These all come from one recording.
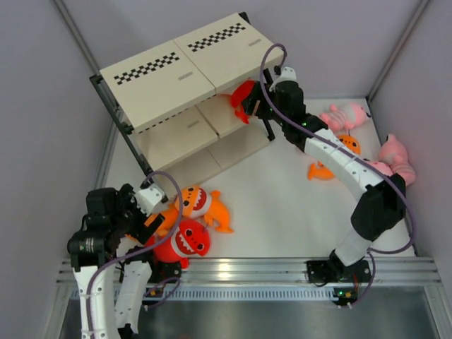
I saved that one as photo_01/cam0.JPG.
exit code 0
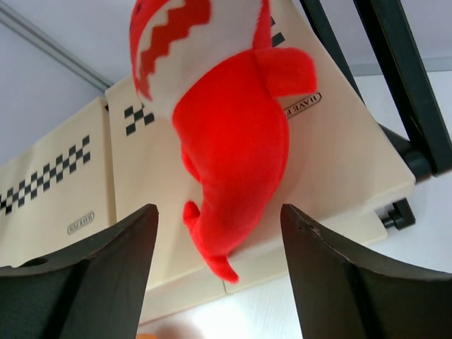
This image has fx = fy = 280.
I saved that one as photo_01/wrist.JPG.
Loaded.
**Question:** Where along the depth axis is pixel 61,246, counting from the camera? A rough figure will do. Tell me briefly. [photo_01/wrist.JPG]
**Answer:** Roughly 278 mm from the viewpoint.

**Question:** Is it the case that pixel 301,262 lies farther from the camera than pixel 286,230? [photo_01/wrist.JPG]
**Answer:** No.

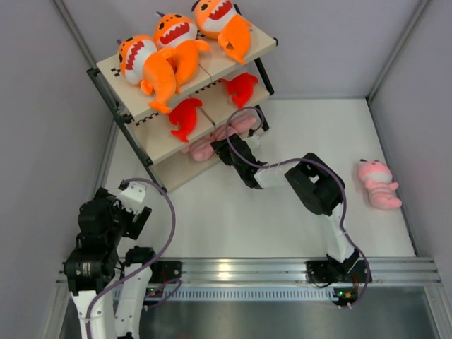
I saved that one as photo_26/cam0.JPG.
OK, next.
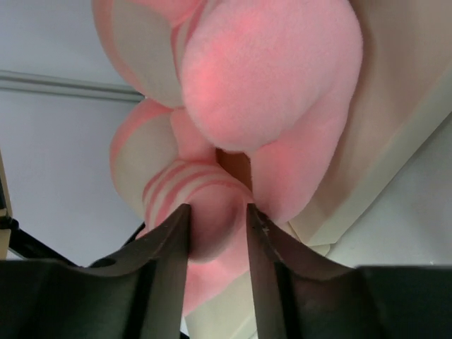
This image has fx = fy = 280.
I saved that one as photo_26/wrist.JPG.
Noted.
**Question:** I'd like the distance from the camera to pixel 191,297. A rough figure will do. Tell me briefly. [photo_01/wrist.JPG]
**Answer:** The depth is 426 mm.

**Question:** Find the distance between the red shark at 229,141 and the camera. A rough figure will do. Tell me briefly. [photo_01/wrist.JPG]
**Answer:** 151 mm from the camera.

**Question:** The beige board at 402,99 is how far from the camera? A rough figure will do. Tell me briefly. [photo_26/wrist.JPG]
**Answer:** About 105 mm from the camera.

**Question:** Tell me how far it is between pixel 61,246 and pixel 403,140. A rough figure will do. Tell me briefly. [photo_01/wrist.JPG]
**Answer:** About 314 mm.

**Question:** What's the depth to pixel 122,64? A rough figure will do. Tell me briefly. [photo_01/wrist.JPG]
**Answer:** About 673 mm.

